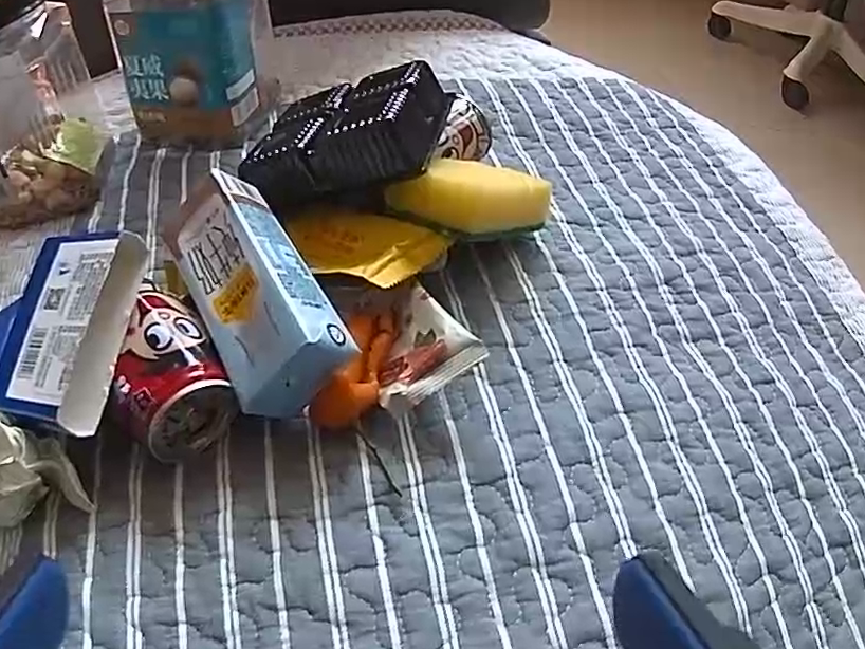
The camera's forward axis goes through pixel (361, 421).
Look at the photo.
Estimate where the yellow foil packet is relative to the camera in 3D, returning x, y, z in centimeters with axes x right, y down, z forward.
[1.6, -6.9, 33.0]

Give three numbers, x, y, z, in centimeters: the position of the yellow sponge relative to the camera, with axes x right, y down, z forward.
[7.5, -9.3, 31.7]

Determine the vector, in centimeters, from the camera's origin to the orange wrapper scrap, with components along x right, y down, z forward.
[0.8, 0.1, 30.3]

